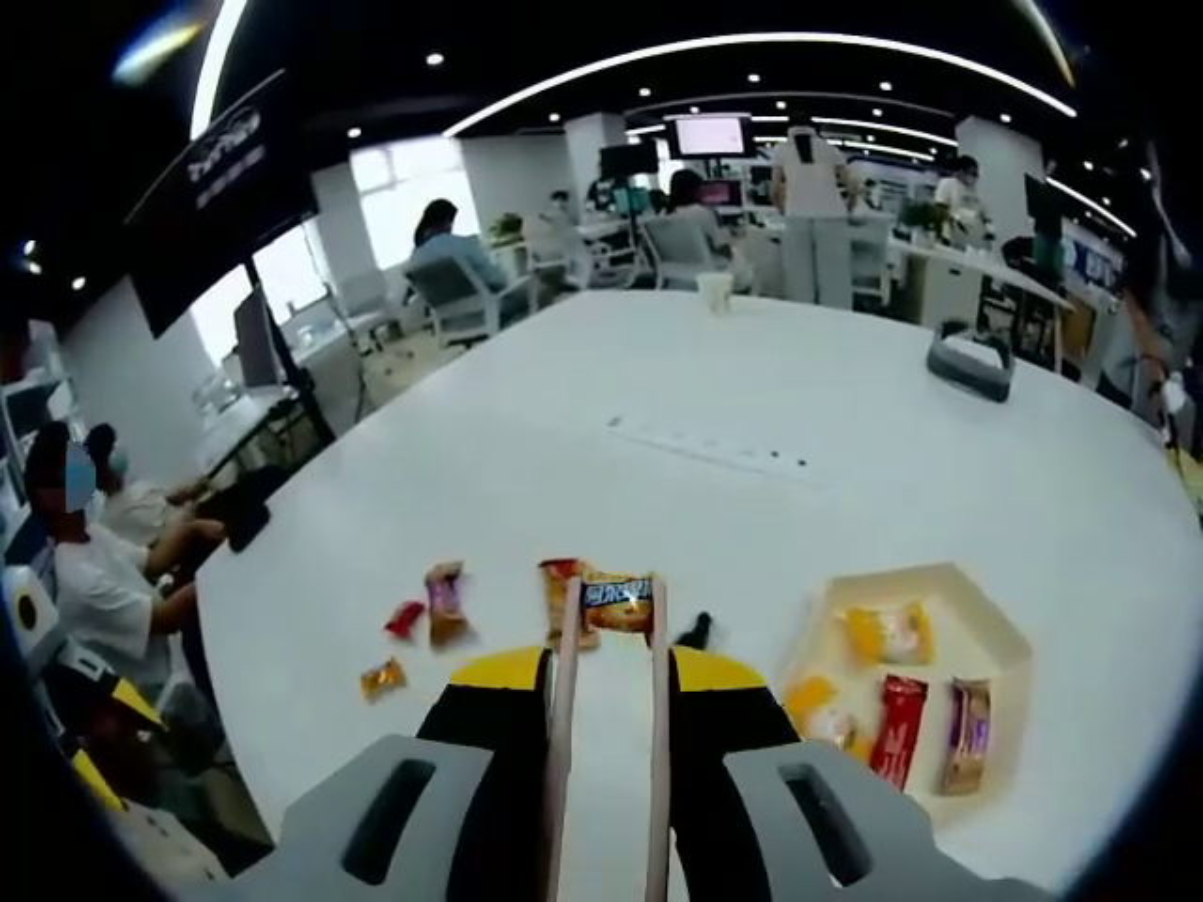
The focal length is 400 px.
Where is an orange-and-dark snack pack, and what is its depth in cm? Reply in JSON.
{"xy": [615, 600], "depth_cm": 12.4}
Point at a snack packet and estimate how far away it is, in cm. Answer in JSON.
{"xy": [884, 634], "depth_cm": 20.2}
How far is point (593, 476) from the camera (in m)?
0.42
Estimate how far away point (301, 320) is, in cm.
313.7
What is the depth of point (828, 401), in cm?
45.9
